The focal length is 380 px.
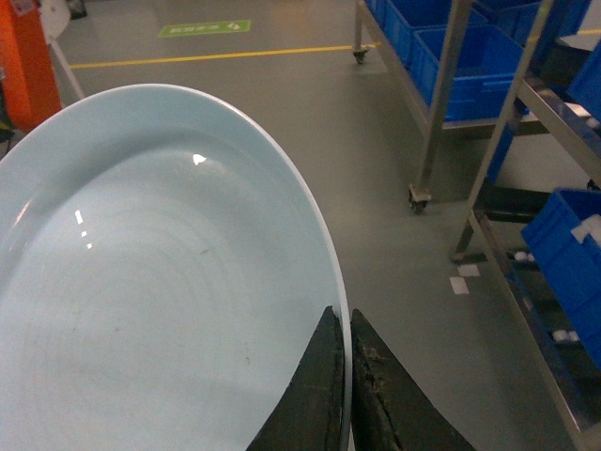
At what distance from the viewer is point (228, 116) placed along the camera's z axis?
0.374 feet

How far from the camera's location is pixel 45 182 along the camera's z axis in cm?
14.6

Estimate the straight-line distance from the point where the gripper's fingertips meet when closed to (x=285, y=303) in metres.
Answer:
0.02

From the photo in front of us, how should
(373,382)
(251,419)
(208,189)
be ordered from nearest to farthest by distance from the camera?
(373,382)
(251,419)
(208,189)

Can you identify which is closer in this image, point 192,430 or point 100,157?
point 192,430

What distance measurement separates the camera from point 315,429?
62mm

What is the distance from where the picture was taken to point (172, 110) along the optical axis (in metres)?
0.13

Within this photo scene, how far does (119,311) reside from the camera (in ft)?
0.45

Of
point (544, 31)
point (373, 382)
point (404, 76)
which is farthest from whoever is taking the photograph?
point (404, 76)

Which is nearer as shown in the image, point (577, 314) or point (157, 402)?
point (157, 402)

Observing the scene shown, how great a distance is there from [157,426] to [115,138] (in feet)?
0.34

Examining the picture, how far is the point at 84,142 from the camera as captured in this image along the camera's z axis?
0.14 metres

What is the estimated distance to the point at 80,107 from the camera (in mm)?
133

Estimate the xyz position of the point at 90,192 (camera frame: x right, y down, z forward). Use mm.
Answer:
(-86, -17, 149)

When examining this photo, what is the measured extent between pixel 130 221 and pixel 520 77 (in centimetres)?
96.3

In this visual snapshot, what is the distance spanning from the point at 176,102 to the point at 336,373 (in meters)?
0.10

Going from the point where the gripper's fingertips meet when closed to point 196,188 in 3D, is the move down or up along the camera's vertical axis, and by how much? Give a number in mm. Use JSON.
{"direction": "up", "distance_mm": 39}

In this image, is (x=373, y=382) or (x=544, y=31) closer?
(x=373, y=382)

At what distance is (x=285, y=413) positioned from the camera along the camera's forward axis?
2.53 inches

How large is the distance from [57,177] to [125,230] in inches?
1.39

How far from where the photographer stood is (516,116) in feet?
3.02

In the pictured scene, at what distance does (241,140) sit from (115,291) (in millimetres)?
75

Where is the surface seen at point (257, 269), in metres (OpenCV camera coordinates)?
(-0.016, 0.011, 0.120)

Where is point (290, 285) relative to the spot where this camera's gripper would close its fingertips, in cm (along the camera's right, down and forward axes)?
(-1.4, -0.8, 1.1)

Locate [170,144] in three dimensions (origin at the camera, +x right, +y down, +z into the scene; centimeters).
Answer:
(-5.0, -3.3, 13.8)

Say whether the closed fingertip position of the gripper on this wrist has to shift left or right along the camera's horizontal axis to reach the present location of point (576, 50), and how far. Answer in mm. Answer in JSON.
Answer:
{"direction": "right", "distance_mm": 564}
